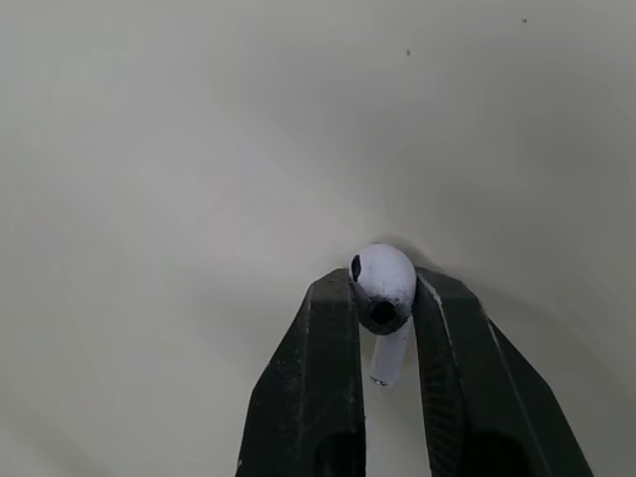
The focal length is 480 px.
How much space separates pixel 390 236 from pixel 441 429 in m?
0.045

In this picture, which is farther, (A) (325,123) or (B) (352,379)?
(A) (325,123)

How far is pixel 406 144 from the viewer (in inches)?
3.99

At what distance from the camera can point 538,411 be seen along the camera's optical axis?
6.2cm

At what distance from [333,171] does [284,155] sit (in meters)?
0.012

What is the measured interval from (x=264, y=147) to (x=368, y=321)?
4.6cm

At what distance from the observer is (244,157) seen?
11.1 centimetres

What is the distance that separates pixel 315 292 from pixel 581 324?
58 mm

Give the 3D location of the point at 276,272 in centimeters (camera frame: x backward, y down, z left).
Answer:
(-11.2, 0.8, 1.0)

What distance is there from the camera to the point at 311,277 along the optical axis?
110mm

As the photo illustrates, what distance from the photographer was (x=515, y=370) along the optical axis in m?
0.067

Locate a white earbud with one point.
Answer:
(384, 287)

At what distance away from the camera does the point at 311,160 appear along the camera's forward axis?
0.350 ft

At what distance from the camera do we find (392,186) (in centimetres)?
10.3

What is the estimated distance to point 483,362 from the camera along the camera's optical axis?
6.7 cm

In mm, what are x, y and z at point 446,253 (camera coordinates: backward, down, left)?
(-102, 3, -28)
